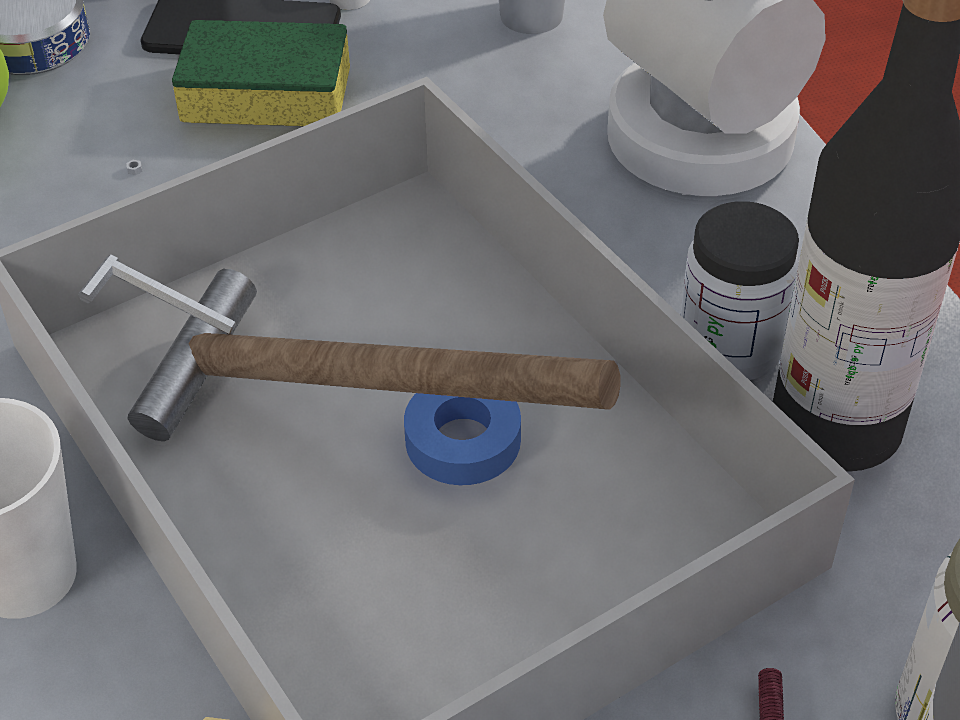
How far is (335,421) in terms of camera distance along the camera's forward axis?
89.8cm

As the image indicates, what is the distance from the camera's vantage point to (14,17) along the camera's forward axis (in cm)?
112.2

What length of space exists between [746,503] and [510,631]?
154 mm

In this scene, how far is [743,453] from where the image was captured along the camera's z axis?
0.844 m

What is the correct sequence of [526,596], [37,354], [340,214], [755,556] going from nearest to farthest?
[755,556], [526,596], [37,354], [340,214]

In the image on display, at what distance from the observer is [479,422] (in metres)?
0.896

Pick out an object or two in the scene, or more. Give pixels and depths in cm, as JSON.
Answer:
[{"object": "hammer", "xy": [353, 367], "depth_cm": 83.5}]

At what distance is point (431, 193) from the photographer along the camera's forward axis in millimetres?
1033

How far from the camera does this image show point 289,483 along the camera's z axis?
86.7 centimetres

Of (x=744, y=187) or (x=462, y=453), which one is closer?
(x=462, y=453)

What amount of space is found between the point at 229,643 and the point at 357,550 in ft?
0.405

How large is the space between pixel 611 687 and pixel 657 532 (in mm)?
108

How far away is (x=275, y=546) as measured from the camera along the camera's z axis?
838mm

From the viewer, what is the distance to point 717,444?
0.865 meters

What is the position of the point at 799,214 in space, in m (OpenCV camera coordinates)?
(0.210, -0.095, 1.019)

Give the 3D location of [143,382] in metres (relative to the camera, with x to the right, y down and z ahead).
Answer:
(-0.199, 0.013, 0.920)

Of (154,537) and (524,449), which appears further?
(524,449)

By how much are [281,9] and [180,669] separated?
568 millimetres
